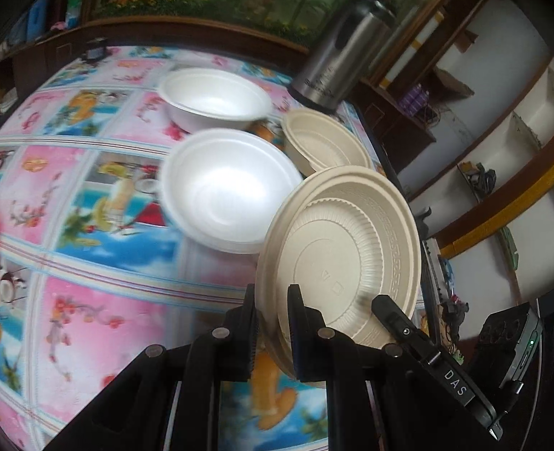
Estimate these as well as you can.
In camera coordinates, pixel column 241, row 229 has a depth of 20.5 centimeters.
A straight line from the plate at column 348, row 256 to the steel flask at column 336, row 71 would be 36.6 centimeters long.
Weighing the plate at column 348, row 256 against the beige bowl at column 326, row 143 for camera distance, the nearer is the plate.
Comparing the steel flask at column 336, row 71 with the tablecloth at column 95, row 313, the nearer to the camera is the tablecloth.
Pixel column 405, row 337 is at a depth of 12.8 centimeters.
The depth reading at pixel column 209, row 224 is 19.5 centimeters.
